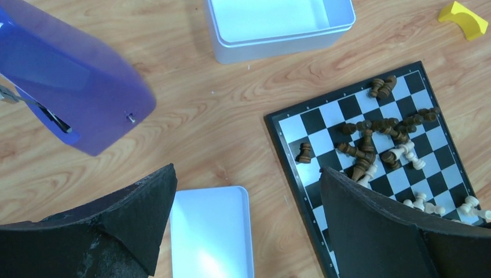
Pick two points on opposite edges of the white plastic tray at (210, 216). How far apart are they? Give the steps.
True size ≈ 10.3 cm
Edge pixels: (170, 236), (250, 231)
Size in pixels = √((250 - 170)² + (236 - 231)²) = 80 px
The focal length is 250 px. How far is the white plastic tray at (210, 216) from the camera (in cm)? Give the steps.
Depth = focal length × true size / size in pixels = 250 × 10.3 / 80 = 32.2 cm
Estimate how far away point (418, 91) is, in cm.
39.5
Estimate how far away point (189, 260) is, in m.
0.317
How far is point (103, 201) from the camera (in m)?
0.090
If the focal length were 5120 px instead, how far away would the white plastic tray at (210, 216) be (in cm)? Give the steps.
Depth = focal length × true size / size in pixels = 5120 × 10.3 / 80 = 659.2 cm
